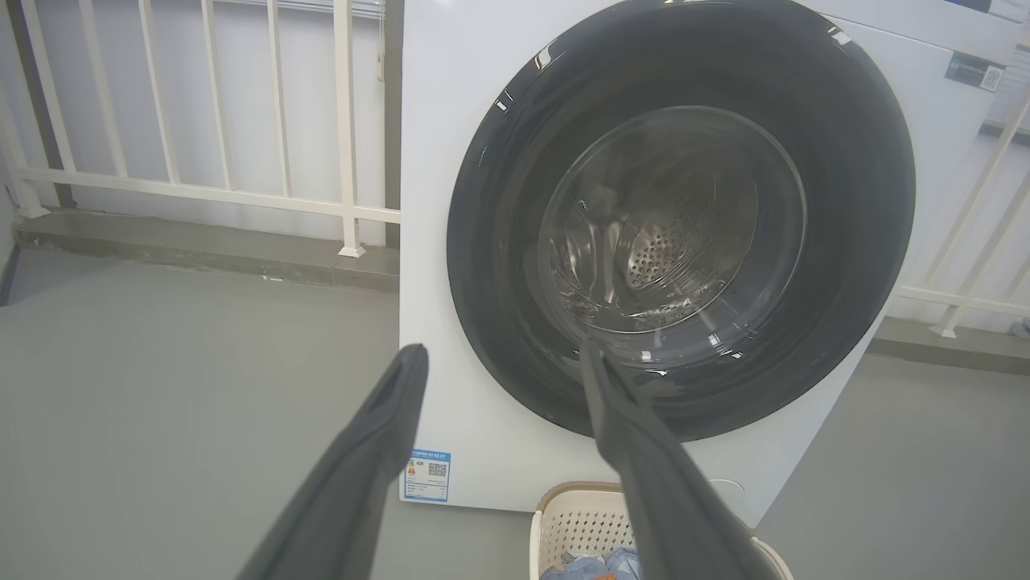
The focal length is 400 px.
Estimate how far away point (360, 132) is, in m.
1.10
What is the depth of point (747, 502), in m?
0.57
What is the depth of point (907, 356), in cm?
120.2
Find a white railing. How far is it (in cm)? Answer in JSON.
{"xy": [347, 121], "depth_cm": 103.6}
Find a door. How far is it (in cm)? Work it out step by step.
Location: (854, 201)
Opposite edges: (448, 220), (912, 220)
Span in the image = 912 - 448 = 464 px
True span ≈ 44.4 cm
Depth = focal length × true span / span in the image = 400 × 44.4 / 464 = 38.3 cm
